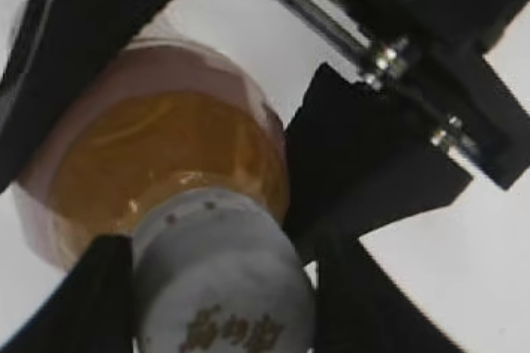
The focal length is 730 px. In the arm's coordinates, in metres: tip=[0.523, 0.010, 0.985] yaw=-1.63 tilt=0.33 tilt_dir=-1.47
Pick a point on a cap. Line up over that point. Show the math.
Cap: pixel (223, 311)
Where the gripper would land: (227, 295)
Offset right in the image ~ -0.005 m
Offset up in the image ~ 0.006 m, after correcting for the viewing angle (in raw pixels, the point is below the landing spot)
Image right, in the arm's axes = (cos(yaw), sin(yaw)) = (cos(-1.63), sin(-1.63)) = (-0.059, -0.998)
Image up, in the arm's axes = (-sin(yaw), cos(yaw)) = (0.998, -0.059)
Move = offset right * image right + offset up * image up = -0.005 * (-0.059, -0.998) + 0.006 * (0.998, -0.059) = (0.006, 0.005) m
Target = tip + move = (0.523, 0.010) + (0.006, 0.005) = (0.529, 0.015) m
Length of the move = sqrt(0.006**2 + 0.005**2) = 0.008 m
Already lined up (within 0.02 m)? 0.008 < 0.02, so yes
